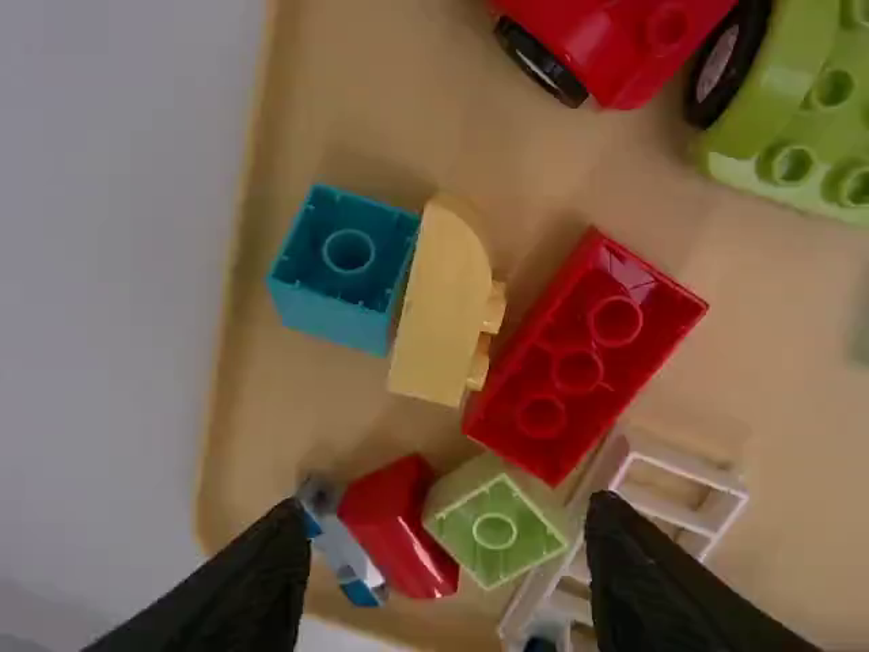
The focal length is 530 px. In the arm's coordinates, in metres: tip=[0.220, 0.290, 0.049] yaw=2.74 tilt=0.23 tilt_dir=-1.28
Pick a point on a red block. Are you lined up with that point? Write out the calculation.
Red block: pixel (584, 359)
Spot straight below the gripper: (477, 403)
Gap right in the image ≈ 0.028 m
Gap up in the image ≈ 0.013 m
Image right, in the arm's axes = (cos(yaw), sin(yaw)) = (cos(2.74), sin(2.74)) = (-0.920, 0.391)
Image up, in the arm's axes = (-sin(yaw), cos(yaw)) = (-0.391, -0.920)
Move = gap right * image right + gap up * image up = 0.028 * (-0.920, 0.391) + 0.013 * (-0.391, -0.920) = (-0.031, -0.001) m
New position = tip + move = (0.220, 0.290) + (-0.031, -0.001) = (0.189, 0.289) m
Length of the move = sqrt((-0.031)^2 + (-0.001)^2) = 0.031 m
Lined up (within 0.02 m)? 0.031 >= 0.02, so no
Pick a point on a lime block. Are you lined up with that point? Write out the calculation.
Lime block: pixel (496, 522)
Spot straight below the gripper: (477, 403)
Gap right in the image ≈ 0.006 m
Gap up in the image ≈ -0.041 m
Image right, in the arm's axes = (cos(yaw), sin(yaw)) = (cos(2.74), sin(2.74)) = (-0.920, 0.391)
Image up, in the arm's axes = (-sin(yaw), cos(yaw)) = (-0.391, -0.920)
Move = gap right * image right + gap up * image up = 0.006 * (-0.920, 0.391) + (-0.041) * (-0.391, -0.920) = (0.011, 0.040) m
New position = tip + move = (0.220, 0.290) + (0.011, 0.040) = (0.231, 0.330) m
Length of the move = sqrt(0.011^2 + 0.040^2) = 0.041 m
Lined up (within 0.02 m)? 0.041 >= 0.02, so no
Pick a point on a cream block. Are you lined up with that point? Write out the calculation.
Cream block: pixel (437, 313)
Spot straight below the gripper: (477, 403)
Gap right in the image ≈ -0.009 m
Gap up in the image ≈ 0.028 m
Image right, in the arm's axes = (cos(yaw), sin(yaw)) = (cos(2.74), sin(2.74)) = (-0.920, 0.391)
Image up, in the arm's axes = (-sin(yaw), cos(yaw)) = (-0.391, -0.920)
Move = gap right * image right + gap up * image up = -0.009 * (-0.920, 0.391) + 0.028 * (-0.391, -0.920) = (-0.003, -0.029) m
New position = tip + move = (0.220, 0.290) + (-0.003, -0.029) = (0.217, 0.261) m
Length of the move = sqrt((-0.003)^2 + (-0.029)^2) = 0.029 m
Lined up (within 0.02 m)? 0.029 >= 0.02, so no
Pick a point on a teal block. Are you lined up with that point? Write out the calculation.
Teal block: pixel (327, 317)
Spot straight below the gripper: (477, 403)
Gap right in the image ≈ -0.038 m
Gap up in the image ≈ 0.025 m
Image right, in the arm's axes = (cos(yaw), sin(yaw)) = (cos(2.74), sin(2.74)) = (-0.920, 0.391)
Image up, in the arm's axes = (-sin(yaw), cos(yaw)) = (-0.391, -0.920)
Move = gap right * image right + gap up * image up = -0.038 * (-0.920, 0.391) + 0.025 * (-0.391, -0.920) = (0.025, -0.038) m
New position = tip + move = (0.220, 0.290) + (0.025, -0.038) = (0.245, 0.252) m
Length of the move = sqrt(0.025^2 + (-0.038)^2) = 0.045 m
Lined up (within 0.02 m)? 0.045 >= 0.02, so no
